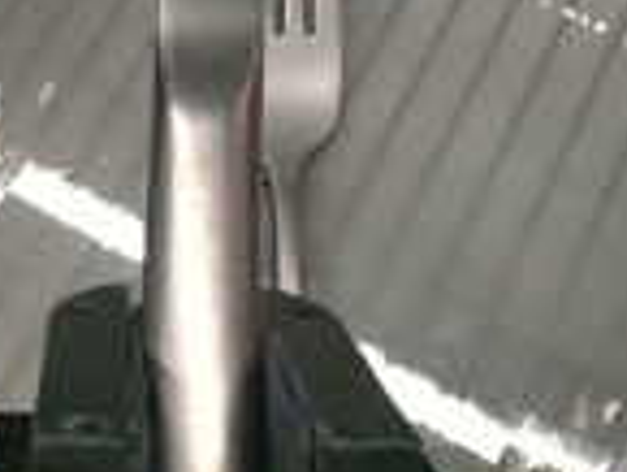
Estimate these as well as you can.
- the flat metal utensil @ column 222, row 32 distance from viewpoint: 101 mm
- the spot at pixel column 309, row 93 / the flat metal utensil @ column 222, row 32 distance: 91 mm
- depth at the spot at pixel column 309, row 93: 191 mm
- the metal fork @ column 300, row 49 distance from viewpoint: 194 mm
